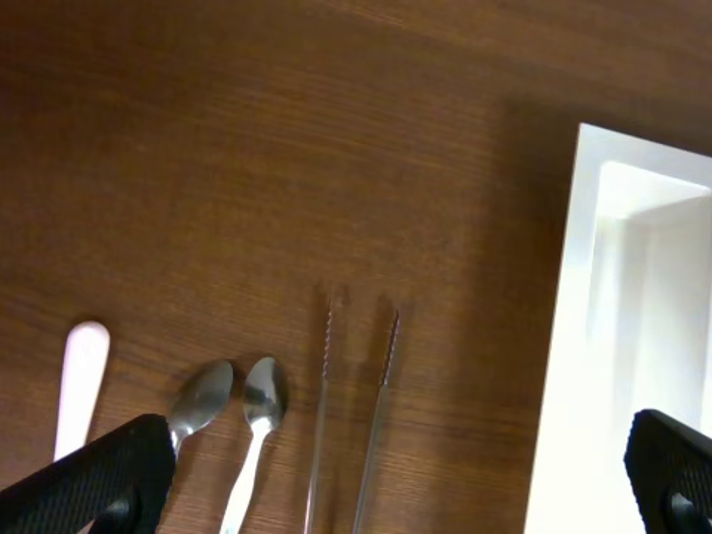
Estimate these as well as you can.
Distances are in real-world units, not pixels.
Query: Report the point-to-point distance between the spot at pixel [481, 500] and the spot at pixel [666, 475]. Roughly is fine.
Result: about 22 cm
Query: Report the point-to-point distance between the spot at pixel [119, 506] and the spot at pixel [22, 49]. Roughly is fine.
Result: about 35 cm
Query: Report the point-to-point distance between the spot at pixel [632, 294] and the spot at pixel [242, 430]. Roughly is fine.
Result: about 26 cm
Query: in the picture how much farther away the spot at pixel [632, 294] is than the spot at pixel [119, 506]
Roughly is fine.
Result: about 22 cm
